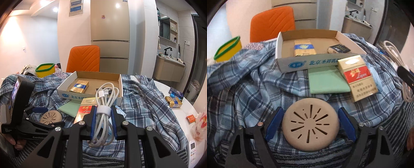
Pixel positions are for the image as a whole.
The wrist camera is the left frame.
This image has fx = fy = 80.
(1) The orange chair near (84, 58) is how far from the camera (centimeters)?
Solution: Estimated at 67.2cm.
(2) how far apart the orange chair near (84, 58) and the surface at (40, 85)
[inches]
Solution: About 19.0in apart.
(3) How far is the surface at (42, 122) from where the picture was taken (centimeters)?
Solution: That's 16.4cm.
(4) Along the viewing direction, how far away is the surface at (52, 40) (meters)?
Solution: 2.277m or so.
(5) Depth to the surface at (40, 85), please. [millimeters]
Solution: That's 275mm.
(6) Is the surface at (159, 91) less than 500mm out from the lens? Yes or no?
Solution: Yes.
